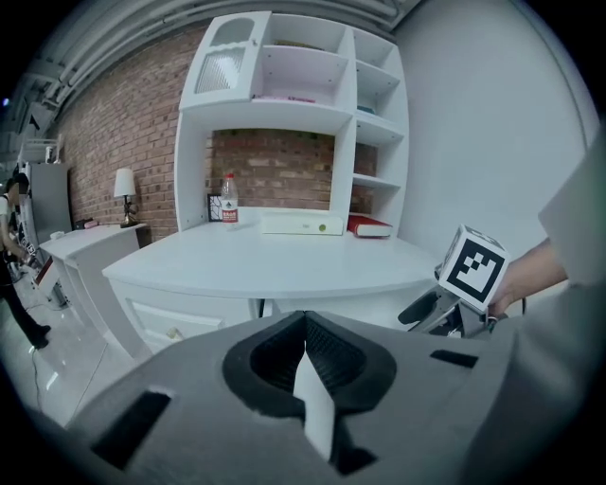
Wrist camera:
- bottle pixel: (x=229, y=201)
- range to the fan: not in this picture
